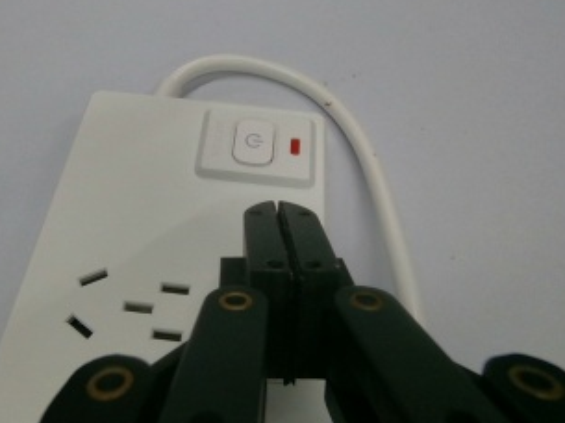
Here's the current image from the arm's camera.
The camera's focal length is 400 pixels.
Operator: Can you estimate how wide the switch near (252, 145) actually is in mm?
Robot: 13 millimetres.
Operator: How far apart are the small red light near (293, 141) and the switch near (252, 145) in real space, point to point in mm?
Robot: 14 millimetres.
